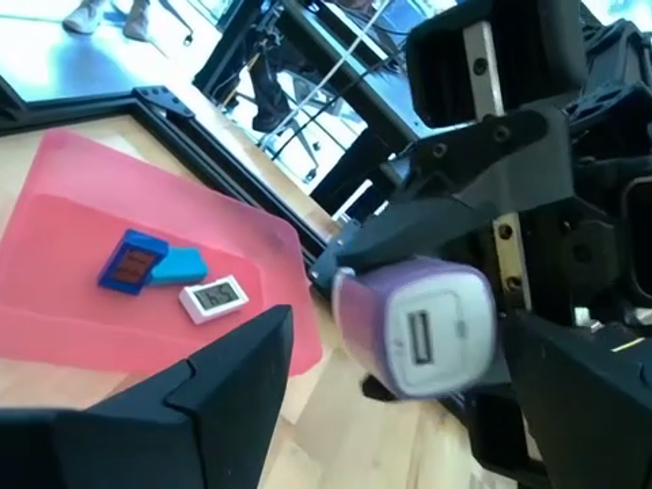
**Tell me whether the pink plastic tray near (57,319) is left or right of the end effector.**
left

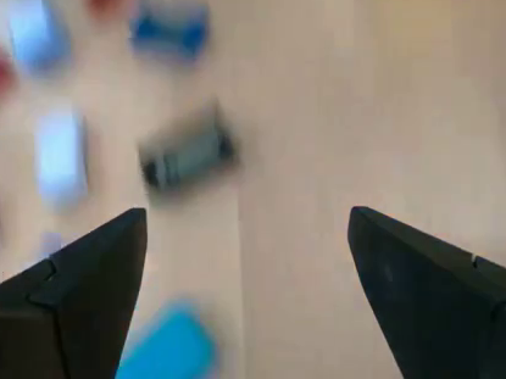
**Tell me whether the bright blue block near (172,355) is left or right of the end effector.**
left

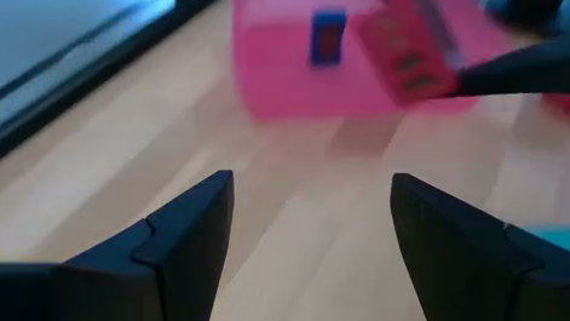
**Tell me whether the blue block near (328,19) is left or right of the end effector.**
right

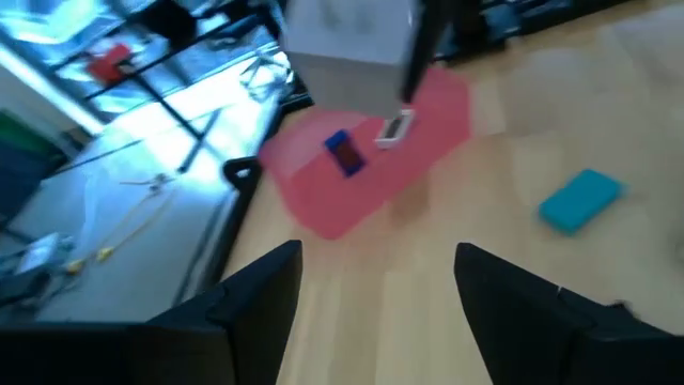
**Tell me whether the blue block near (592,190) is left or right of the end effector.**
right

